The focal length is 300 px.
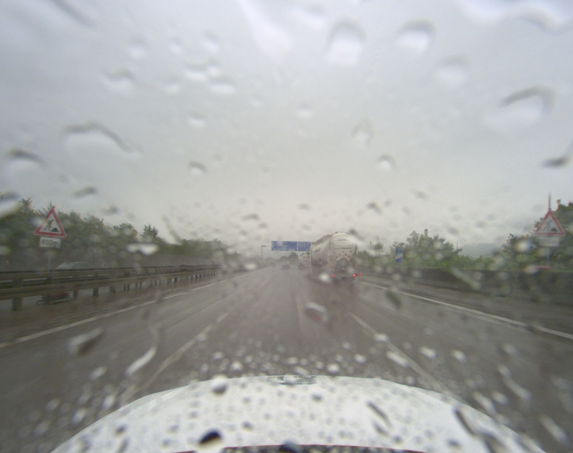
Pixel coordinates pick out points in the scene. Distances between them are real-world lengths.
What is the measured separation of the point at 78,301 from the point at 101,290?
34.3 inches

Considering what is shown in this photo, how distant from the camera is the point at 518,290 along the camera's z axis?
40.3ft

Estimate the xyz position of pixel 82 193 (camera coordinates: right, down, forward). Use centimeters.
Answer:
(-758, -118, 1148)

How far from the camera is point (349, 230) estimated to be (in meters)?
21.4

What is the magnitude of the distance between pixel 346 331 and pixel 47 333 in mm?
17235

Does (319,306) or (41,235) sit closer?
(41,235)

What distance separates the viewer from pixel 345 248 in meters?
21.0

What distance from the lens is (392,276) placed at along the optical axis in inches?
1110

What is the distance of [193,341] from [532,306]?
13.2 m

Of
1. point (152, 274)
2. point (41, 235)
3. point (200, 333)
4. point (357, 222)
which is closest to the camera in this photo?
point (200, 333)

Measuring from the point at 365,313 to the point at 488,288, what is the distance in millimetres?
8023

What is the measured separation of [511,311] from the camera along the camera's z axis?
12.1m

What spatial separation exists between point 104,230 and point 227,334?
8.16m

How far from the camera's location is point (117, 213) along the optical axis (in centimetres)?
1191

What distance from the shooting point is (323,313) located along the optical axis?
67.1 feet

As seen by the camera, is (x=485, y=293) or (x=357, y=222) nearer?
(x=485, y=293)

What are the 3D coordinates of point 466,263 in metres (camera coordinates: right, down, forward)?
(13.34, 2.73, 22.31)

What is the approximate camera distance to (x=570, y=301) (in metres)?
11.3

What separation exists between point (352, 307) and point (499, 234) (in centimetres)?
1039

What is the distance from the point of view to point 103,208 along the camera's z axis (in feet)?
38.2

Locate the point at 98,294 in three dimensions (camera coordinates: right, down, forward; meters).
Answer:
(-7.19, 2.58, 11.35)

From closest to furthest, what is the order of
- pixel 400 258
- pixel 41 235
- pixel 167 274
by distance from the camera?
pixel 41 235
pixel 167 274
pixel 400 258

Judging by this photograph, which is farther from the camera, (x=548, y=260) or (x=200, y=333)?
(x=548, y=260)
